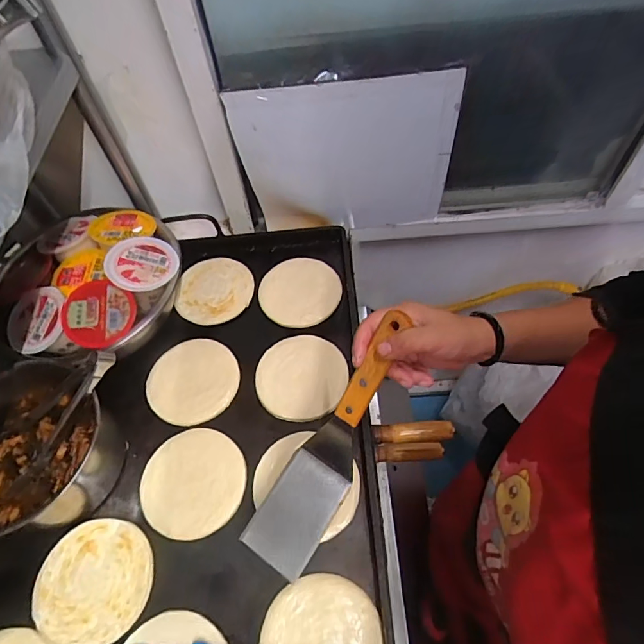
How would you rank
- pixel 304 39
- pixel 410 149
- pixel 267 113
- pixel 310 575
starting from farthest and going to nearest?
pixel 410 149
pixel 267 113
pixel 304 39
pixel 310 575

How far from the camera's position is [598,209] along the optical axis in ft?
2.621

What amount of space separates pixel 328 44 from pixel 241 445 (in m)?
0.520

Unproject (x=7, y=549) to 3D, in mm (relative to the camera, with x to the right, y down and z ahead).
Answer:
(-359, 259, 496)

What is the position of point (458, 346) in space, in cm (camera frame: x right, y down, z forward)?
(11.9, 2.1, 37.8)

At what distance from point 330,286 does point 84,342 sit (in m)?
0.346

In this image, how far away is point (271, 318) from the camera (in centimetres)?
65.7

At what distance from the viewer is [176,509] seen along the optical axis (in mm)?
512

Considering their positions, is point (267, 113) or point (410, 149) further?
point (410, 149)

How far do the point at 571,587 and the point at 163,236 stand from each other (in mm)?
615

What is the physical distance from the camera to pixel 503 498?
326mm

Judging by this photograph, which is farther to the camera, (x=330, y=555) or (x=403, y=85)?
(x=403, y=85)

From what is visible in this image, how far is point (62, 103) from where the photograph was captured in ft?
1.822

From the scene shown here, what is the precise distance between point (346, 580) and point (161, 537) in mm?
215

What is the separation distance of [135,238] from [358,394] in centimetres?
40.7

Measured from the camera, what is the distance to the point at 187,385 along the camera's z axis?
600mm

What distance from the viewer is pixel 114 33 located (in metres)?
0.522

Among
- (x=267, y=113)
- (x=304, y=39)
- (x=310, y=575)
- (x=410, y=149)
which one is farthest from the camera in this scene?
(x=410, y=149)

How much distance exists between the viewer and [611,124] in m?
0.730

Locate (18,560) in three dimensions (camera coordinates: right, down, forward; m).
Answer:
(-0.341, 0.268, 0.490)

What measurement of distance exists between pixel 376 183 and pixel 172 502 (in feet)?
1.844

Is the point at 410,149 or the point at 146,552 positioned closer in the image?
the point at 146,552

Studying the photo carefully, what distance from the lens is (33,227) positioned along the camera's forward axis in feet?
2.263
